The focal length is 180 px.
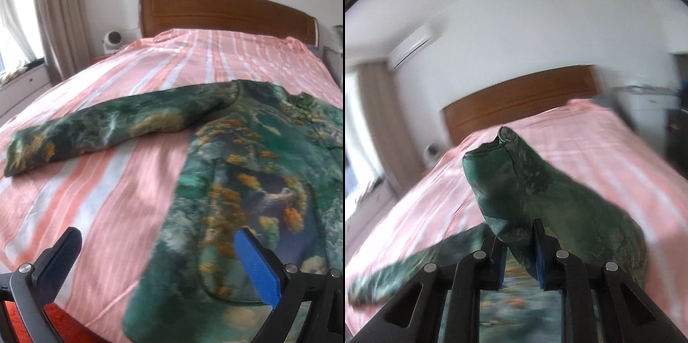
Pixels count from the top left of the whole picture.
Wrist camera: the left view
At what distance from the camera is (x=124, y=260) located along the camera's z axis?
15.9 cm

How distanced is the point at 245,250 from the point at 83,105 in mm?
454

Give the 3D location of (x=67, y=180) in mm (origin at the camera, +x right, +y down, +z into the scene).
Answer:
(-147, 12, 232)

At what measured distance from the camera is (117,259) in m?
0.16

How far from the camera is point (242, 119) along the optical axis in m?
0.29

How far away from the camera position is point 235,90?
36.3cm

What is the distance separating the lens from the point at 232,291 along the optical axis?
0.12 m

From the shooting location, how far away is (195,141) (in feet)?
0.81

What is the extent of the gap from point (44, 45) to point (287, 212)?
7.101 feet

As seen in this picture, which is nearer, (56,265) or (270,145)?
(56,265)

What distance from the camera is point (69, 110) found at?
38.5cm

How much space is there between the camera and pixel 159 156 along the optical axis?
0.855 ft

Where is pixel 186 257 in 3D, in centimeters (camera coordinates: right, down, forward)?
(1.2, 6.7, 13.2)

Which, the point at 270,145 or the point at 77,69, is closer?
the point at 270,145

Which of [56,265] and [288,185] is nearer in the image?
[56,265]

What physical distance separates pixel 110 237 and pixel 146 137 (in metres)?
0.17

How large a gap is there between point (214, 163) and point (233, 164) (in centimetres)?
2.4

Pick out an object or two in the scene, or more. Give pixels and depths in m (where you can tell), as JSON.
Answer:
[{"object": "wooden headboard", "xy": [218, 12]}, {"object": "pink striped bed", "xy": [114, 188], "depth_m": 0.223}, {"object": "green padded jacket", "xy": [263, 188], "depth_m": 0.180}]
